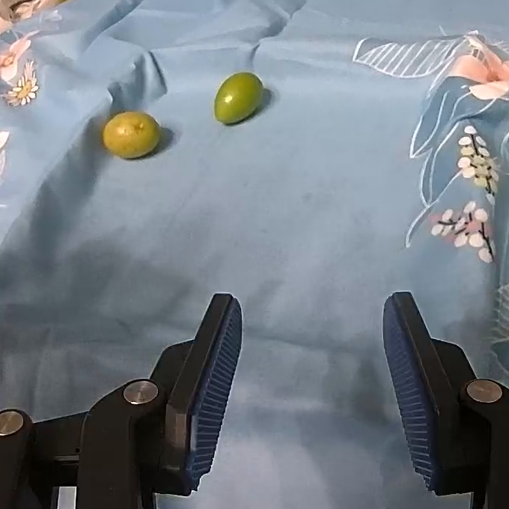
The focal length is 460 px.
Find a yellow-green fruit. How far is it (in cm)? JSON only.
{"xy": [132, 135], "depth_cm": 31.8}
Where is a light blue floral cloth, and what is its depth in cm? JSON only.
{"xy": [16, 266], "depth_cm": 24.3}
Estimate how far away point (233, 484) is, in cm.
16.9
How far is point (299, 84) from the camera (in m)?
0.37
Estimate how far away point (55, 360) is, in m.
0.21
